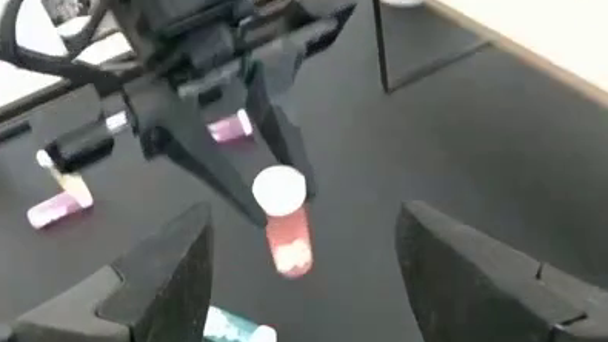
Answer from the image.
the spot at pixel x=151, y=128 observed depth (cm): 23.4
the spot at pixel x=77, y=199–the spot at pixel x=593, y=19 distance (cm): 47.7
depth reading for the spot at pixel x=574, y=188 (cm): 41.4
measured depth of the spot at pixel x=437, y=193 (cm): 43.9
